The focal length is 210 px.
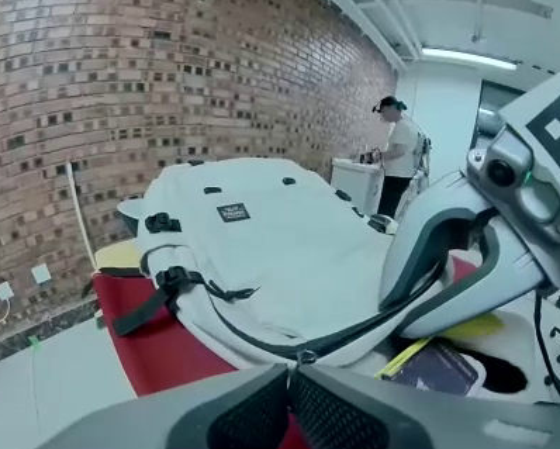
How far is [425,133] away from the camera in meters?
3.090

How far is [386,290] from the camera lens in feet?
0.442

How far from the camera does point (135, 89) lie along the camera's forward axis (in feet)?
3.044

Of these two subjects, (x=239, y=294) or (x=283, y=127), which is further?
(x=283, y=127)

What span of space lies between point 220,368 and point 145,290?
16.9 centimetres

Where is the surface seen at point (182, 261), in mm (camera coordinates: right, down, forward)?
(-124, 44, 254)

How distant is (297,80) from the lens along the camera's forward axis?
5.560 feet

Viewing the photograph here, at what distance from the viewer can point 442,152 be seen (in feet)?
9.814

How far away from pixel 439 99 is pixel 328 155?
2.481 m

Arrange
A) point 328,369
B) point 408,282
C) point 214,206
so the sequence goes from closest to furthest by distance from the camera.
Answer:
point 328,369, point 408,282, point 214,206

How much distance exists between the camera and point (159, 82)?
100.1cm

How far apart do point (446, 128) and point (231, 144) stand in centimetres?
349.9

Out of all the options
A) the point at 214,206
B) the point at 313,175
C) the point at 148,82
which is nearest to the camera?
the point at 214,206

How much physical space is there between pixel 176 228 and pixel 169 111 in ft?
3.755

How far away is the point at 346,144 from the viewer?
2575mm

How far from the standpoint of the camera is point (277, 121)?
1694mm

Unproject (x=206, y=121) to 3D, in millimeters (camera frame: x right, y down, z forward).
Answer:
(-459, -655, 1279)

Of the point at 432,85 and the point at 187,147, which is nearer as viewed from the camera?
the point at 187,147

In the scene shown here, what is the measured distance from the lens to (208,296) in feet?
0.677

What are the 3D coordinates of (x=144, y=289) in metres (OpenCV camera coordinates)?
(-0.193, 0.086, 0.263)

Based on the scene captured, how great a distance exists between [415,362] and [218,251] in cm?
23.2

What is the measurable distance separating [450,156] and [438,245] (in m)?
4.034

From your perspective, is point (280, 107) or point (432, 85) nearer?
point (280, 107)
